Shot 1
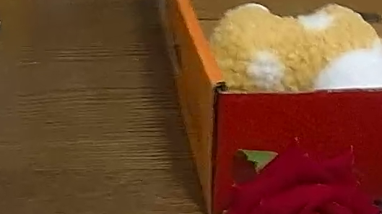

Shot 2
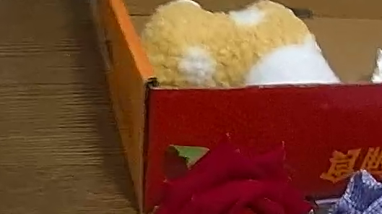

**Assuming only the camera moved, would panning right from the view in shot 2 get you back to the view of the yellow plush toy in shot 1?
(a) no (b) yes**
(a)

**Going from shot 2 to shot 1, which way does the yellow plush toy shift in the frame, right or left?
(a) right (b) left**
(a)

